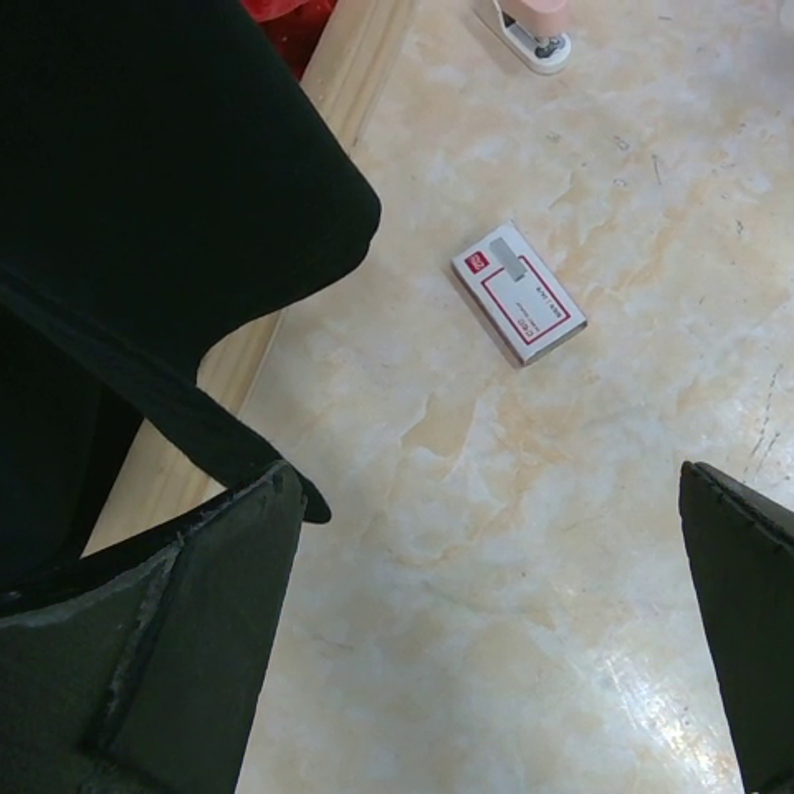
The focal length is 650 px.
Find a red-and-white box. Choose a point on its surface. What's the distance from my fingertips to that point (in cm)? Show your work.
Where the fingertips would meet: at (490, 481), depth ≈ 14.9 cm
Red-and-white box: at (502, 272), depth ≈ 33.1 cm
Ahead = object depth - fingertip depth = 33.1 - 14.9 = 18.2 cm
Right of the fingertips ≈ 0.7 cm
Down from the fingertips ≈ -8.4 cm
Straight-line distance = √(ahead² + right² + down²) = √(18.2² + 0.7² + (-8.4)²) = 20.1 cm
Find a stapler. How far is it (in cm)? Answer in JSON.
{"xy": [531, 25], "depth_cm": 35.0}
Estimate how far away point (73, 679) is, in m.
0.070
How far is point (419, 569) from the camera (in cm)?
30.8
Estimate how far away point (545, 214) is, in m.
0.352
